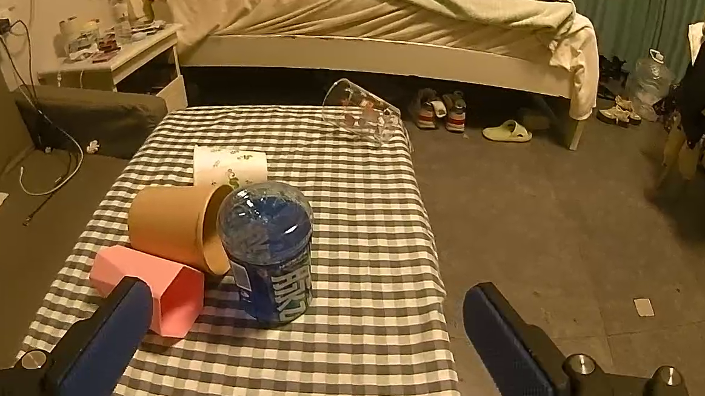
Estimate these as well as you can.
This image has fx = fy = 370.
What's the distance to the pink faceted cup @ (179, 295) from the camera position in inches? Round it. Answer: 12
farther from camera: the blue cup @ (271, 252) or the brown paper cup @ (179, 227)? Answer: brown paper cup
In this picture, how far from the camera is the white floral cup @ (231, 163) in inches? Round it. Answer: 16
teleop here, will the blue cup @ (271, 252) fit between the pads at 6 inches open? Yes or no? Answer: Yes
